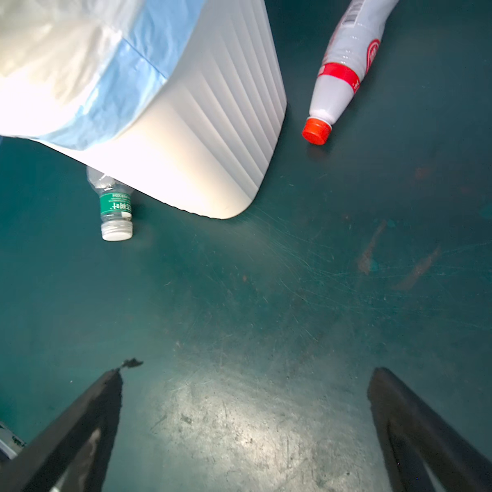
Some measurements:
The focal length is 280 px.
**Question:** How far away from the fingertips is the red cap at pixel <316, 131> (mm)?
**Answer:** approx 282 millimetres

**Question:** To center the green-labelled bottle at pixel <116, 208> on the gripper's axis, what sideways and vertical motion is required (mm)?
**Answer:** The gripper should go 171 millimetres to the left and 65 millimetres down.

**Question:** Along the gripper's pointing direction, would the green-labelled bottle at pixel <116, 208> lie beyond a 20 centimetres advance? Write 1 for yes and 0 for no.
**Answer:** 1

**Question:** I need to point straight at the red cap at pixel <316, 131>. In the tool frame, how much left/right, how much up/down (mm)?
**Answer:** The in-plane displacement from the gripper axis to the red cap at pixel <316, 131> amounts to 90 millimetres to the right and 37 millimetres up.

